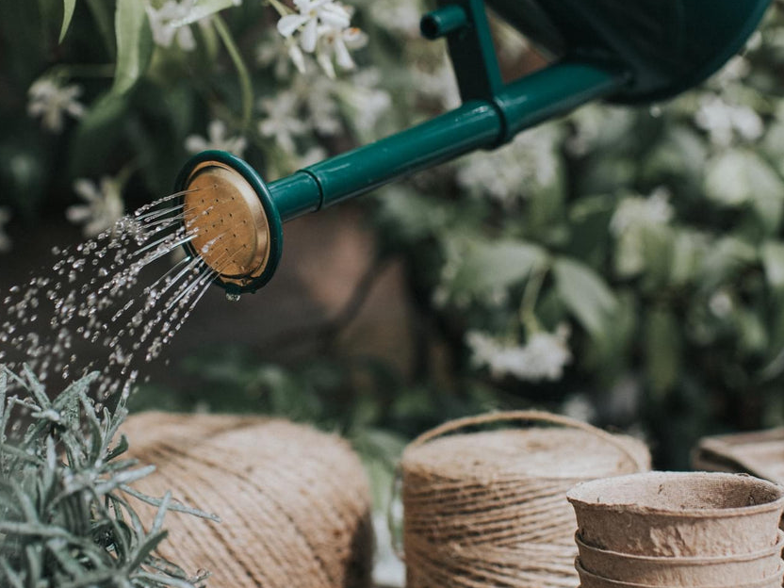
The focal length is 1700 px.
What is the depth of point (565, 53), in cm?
68.6
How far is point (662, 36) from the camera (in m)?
0.668
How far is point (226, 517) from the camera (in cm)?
64.5
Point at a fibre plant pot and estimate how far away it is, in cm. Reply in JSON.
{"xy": [679, 514], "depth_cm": 53.9}
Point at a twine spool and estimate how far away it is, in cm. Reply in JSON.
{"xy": [501, 581], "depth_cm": 63.5}
